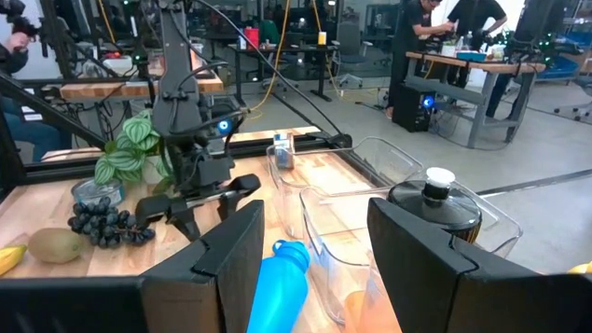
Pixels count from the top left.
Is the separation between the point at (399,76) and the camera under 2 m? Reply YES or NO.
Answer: NO
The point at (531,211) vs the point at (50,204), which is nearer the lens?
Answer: the point at (50,204)
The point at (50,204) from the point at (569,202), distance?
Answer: ~3.13 m
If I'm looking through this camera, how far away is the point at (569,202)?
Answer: ~2.34 m
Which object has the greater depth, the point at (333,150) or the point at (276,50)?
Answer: the point at (276,50)
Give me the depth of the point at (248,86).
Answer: ~4.99 m
